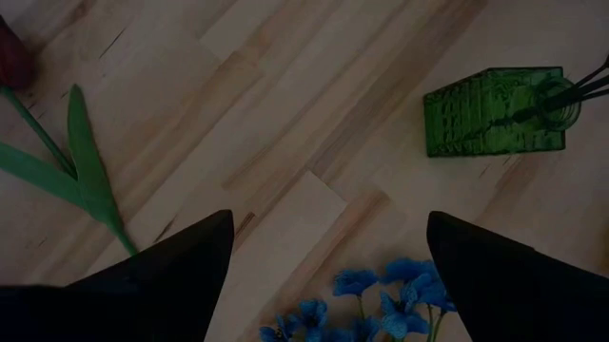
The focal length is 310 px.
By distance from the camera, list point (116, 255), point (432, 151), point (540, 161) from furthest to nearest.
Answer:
point (540, 161)
point (432, 151)
point (116, 255)

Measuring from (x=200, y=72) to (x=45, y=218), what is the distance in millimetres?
143

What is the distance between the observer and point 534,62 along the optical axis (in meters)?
0.26

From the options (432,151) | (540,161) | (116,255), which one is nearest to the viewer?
(116,255)

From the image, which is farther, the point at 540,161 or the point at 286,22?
the point at 540,161

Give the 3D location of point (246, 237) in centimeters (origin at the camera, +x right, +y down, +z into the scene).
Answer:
(-4.4, 4.7, 22.5)

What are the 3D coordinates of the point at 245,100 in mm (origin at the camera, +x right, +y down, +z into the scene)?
(-44, -54, 223)

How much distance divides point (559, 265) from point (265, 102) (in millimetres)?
194

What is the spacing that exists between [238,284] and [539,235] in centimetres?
25.7

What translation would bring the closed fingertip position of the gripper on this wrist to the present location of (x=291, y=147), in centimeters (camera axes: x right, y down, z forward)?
(-2.1, -3.9, 12.0)

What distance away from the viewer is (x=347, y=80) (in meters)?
0.23

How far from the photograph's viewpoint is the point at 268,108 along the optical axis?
0.23 meters

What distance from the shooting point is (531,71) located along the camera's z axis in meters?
0.17

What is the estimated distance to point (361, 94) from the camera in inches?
9.32

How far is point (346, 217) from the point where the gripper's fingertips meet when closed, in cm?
13.0

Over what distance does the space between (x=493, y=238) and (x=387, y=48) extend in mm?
195

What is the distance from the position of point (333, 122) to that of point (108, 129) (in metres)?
0.16

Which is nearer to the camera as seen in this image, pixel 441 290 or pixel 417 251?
pixel 441 290

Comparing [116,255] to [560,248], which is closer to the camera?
[116,255]

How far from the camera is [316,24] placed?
9.05 inches

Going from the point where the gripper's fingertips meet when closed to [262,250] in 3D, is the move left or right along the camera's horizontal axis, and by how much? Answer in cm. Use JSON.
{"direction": "left", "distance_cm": 4.3}

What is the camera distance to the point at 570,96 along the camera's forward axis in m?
0.16

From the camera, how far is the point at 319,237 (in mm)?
234

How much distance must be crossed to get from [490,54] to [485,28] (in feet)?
0.07

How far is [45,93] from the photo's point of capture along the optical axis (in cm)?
20.2

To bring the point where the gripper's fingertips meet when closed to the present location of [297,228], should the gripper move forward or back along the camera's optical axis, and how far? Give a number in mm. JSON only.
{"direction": "forward", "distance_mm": 121}

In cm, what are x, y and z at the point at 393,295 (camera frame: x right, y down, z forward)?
(6.8, 9.6, 24.2)
